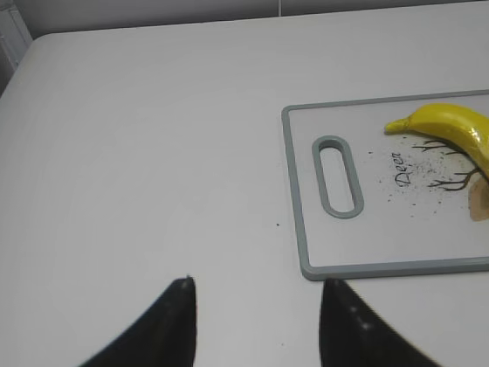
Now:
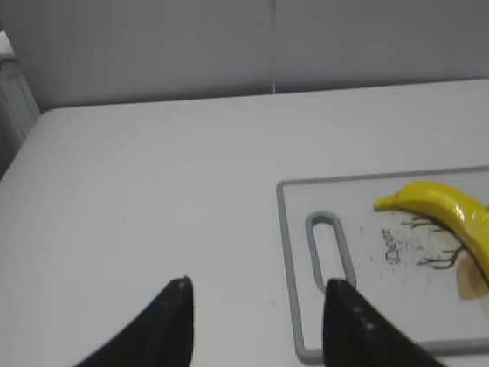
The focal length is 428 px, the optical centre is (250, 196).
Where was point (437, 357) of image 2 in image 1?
[445, 276]
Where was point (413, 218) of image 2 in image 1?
[425, 141]
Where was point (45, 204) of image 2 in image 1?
[43, 130]
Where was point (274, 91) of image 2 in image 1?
[280, 14]
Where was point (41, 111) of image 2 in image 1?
[33, 37]
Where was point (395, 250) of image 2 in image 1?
[405, 173]
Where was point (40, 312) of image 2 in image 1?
[43, 235]
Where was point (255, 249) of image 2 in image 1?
[260, 174]
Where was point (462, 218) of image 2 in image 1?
[477, 141]
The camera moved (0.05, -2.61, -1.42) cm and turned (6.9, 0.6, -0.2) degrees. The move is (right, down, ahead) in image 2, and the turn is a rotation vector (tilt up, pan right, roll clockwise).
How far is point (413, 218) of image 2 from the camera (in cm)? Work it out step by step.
Match in image 1: (425, 141)
Lens distortion: small
With the camera's turn undone = (425, 141) rotated by (-6.9, -0.6, 0.2) degrees = (419, 194)
Disparity in y = 194 − 218 = -24 px
Pixels from centre = 194 − 196 = -2 px
Depth = (focal length × move down − pixels from centre × move ahead) / disparity = (428 × (-2.61) − (-2) × (-1.42)) / (-24) = (-1117.08 − 2.84) / (-24) = -1119.92 / (-24) = 46.7 cm
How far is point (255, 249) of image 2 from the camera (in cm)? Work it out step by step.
Match in image 1: (260, 174)
Lens distortion: small
With the camera's turn undone = (260, 174) rotated by (-6.9, -0.6, 0.2) degrees = (256, 226)
Disparity in y = 226 − 249 = -23 px
Pixels from centre = 226 − 196 = 30 px
Depth = (focal length × move down − pixels from centre × move ahead) / disparity = (428 × (-2.61) − 30 × (-1.42)) / (-23) = (-1117.08 − (-42.6)) / (-23) = -1074.48 / (-23) = 46.7 cm
